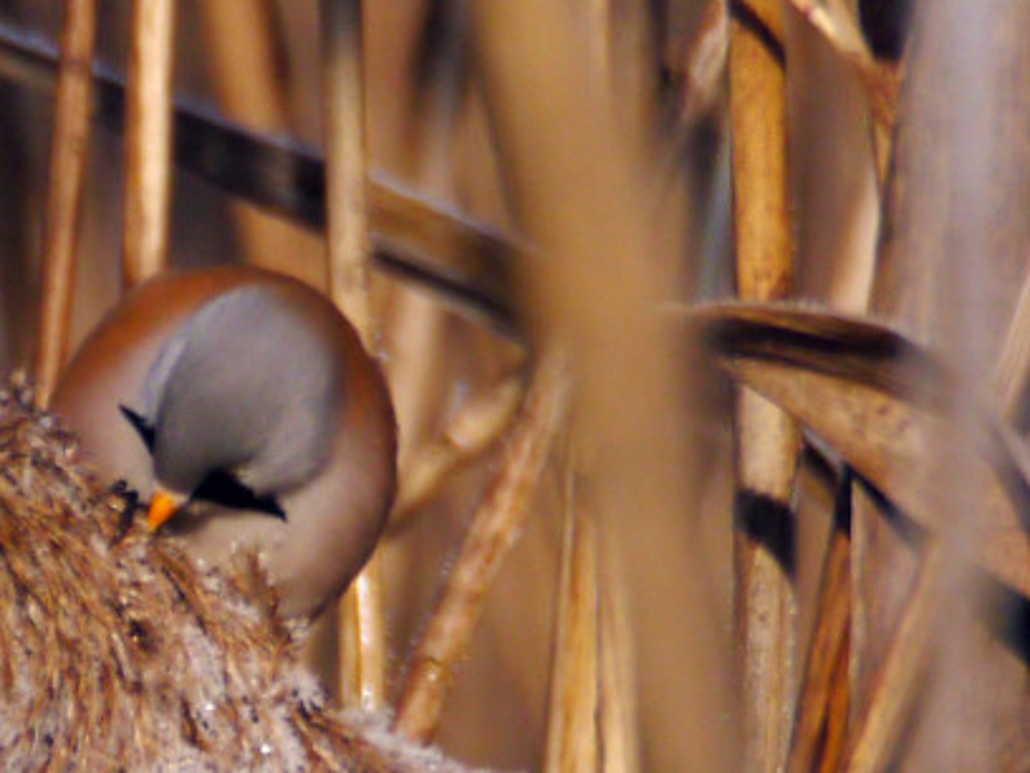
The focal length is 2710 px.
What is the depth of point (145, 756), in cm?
34.9
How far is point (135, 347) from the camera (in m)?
0.469
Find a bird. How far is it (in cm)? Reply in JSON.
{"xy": [241, 425], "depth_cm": 48.1}
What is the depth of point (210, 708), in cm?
35.4
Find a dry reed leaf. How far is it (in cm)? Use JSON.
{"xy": [200, 142], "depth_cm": 47.0}
